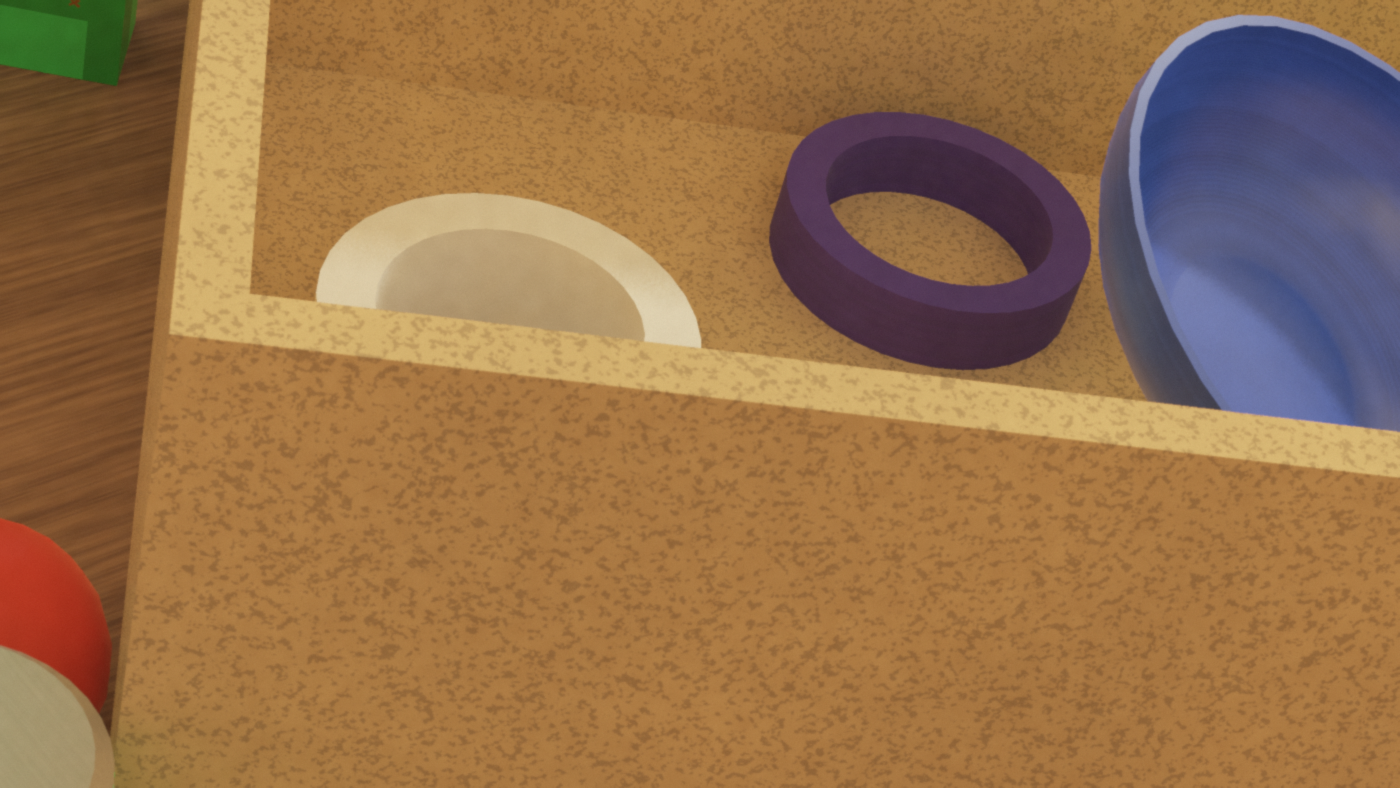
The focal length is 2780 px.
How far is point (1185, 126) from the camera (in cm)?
72.4
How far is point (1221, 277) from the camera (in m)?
0.727
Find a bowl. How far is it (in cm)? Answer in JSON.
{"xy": [1259, 225], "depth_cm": 74.4}
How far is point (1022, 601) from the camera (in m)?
0.548
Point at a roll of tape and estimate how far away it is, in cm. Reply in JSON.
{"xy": [905, 298], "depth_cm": 85.9}
